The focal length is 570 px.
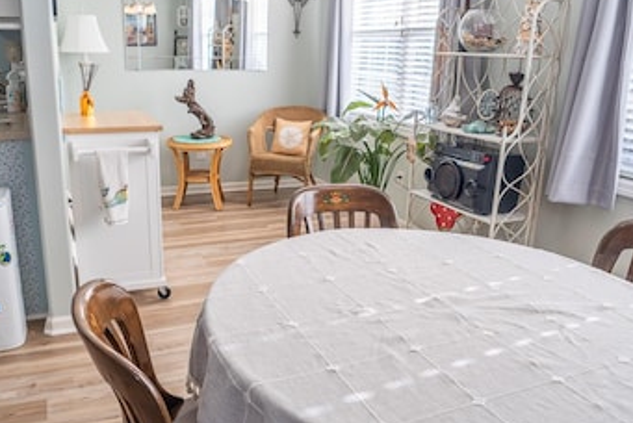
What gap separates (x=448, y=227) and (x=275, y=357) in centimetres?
217

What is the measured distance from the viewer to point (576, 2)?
274cm

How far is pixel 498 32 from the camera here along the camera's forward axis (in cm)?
308

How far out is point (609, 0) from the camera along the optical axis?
94.6 inches

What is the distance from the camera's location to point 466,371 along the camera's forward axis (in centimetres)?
103

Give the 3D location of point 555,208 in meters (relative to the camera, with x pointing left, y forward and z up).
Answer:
(-1.19, 2.94, 0.01)

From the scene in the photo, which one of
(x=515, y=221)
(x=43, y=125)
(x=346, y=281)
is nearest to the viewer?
(x=346, y=281)

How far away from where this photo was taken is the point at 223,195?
490 cm

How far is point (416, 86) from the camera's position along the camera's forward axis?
4042 mm

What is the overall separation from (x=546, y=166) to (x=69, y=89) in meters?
3.48

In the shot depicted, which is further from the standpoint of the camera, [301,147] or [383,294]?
[301,147]

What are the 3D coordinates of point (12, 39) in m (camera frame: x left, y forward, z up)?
(2.52, 4.53, 1.42)

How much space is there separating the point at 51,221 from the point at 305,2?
336 cm

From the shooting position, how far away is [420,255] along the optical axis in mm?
1614

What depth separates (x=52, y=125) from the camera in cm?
232

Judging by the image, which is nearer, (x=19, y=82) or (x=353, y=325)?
(x=353, y=325)

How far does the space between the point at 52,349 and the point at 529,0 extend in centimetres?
267

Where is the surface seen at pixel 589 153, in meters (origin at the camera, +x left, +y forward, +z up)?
(-1.20, 2.59, 0.26)

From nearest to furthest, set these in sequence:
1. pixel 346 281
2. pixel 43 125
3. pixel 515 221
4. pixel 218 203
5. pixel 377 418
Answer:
pixel 377 418 < pixel 346 281 < pixel 43 125 < pixel 515 221 < pixel 218 203

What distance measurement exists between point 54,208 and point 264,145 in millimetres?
2603

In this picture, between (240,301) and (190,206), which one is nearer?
(240,301)

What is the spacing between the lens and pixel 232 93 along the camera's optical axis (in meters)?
4.90

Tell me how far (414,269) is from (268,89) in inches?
150
